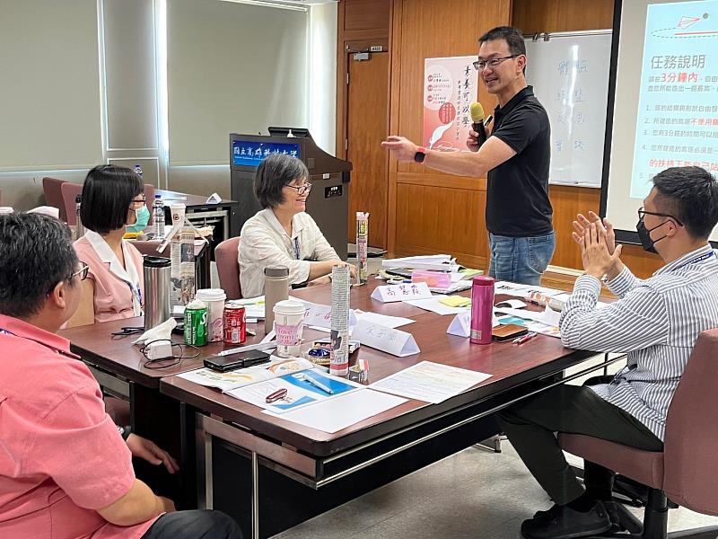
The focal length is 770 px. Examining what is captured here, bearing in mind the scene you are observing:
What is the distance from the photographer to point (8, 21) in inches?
258

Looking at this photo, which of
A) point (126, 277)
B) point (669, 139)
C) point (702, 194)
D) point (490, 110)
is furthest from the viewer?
point (490, 110)

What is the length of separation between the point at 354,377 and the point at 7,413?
88 centimetres

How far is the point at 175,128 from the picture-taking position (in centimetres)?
783

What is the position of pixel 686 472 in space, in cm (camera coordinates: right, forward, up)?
(87, 206, -54)

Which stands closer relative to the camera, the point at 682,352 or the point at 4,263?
the point at 4,263

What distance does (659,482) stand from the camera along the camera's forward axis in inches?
84.5

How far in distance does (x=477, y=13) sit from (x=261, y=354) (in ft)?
18.0

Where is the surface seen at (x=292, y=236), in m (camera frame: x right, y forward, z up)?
(-0.30, 3.43, 0.15)

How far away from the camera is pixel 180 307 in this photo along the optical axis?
2.53 metres

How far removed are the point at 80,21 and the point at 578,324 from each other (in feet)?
20.0

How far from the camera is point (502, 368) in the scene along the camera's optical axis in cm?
213

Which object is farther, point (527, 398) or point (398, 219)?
point (398, 219)

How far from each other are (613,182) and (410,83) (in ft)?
7.92

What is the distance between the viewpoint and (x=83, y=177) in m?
7.32

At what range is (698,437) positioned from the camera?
6.65 feet

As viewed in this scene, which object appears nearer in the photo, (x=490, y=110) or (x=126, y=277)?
(x=126, y=277)

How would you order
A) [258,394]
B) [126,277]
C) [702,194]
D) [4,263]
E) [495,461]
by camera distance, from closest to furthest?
[4,263], [258,394], [702,194], [126,277], [495,461]

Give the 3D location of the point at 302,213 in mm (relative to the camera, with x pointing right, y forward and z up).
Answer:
(-262, 3553, 257)

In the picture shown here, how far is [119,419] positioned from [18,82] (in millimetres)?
5320

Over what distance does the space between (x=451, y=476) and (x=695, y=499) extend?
1151mm

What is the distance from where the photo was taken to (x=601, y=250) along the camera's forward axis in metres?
2.49

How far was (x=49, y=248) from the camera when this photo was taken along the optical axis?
4.89ft
